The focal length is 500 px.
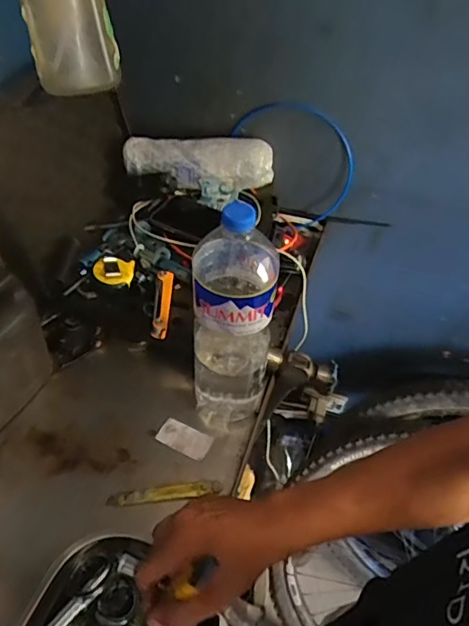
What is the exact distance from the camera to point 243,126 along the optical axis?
873mm

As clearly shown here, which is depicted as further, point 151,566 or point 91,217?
point 91,217

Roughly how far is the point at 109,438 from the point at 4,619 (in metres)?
0.21

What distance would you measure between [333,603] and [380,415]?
0.47 meters

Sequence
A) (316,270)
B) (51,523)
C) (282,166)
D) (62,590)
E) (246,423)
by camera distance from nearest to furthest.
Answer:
(62,590)
(51,523)
(246,423)
(282,166)
(316,270)

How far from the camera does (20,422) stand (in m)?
0.64

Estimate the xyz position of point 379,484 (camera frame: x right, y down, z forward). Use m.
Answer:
(0.124, 0.146, 0.425)

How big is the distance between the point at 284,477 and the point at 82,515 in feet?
2.30

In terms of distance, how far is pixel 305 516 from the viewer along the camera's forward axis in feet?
1.44

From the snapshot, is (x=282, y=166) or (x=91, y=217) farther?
(x=282, y=166)

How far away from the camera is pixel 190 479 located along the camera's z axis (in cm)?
60.0

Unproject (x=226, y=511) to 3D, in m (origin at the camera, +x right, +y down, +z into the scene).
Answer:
(-0.008, 0.182, 0.456)

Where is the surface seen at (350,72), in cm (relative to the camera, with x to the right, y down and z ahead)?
(18.9, -39.0, 80.9)

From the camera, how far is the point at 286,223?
34.99 inches

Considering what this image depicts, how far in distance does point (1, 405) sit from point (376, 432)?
0.77 m

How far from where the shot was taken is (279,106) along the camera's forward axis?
818 millimetres

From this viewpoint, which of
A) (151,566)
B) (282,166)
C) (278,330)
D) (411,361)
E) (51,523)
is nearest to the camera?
(151,566)

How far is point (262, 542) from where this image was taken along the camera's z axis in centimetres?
43.8

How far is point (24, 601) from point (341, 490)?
0.36 m

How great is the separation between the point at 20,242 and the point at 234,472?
0.41 meters

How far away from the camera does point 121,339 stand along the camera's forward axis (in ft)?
2.39

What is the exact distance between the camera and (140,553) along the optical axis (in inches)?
20.72

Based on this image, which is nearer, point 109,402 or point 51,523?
point 51,523
